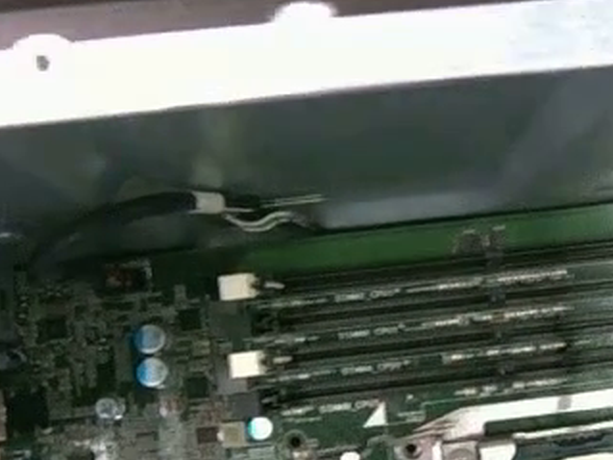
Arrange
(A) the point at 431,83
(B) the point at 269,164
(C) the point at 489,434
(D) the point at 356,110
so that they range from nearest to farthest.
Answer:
(A) the point at 431,83, (D) the point at 356,110, (B) the point at 269,164, (C) the point at 489,434

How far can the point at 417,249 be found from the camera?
0.702 ft

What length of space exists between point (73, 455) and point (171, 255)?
6.1 centimetres

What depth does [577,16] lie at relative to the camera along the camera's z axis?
0.068 metres

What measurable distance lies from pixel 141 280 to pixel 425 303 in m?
0.080

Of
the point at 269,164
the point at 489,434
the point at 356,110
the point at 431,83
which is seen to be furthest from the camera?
the point at 489,434

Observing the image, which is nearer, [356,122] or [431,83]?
[431,83]

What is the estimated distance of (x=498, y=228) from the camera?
21.3cm

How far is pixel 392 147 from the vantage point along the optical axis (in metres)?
0.146

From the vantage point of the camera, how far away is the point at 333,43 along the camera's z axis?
69 millimetres

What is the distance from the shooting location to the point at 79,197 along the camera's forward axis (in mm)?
156

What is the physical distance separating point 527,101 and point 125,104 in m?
0.071

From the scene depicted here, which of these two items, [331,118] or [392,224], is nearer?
[331,118]

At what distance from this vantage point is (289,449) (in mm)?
210

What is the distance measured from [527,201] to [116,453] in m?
0.132

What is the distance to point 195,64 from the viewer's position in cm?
7.0

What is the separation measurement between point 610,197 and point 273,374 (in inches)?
4.06

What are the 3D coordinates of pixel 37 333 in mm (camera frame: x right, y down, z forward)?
(-74, 29, 220)

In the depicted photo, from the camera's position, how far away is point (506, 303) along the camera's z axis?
20.9cm

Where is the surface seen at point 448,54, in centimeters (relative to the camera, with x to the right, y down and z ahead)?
(1.3, -1.6, 6.9)

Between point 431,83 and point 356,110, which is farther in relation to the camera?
point 356,110

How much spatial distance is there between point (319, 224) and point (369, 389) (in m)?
0.048

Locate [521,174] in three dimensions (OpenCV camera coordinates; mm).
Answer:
(50, -13, 173)
